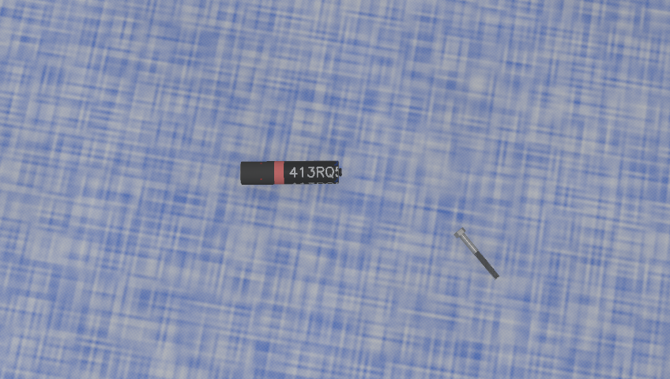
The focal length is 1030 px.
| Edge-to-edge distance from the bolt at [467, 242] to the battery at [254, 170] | 0.056 m |
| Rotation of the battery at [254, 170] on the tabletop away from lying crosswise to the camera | 1° |
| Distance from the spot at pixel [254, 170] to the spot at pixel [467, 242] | 0.100 m |
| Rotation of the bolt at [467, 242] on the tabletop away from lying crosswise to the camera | 51° |
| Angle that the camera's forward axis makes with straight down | 11° |
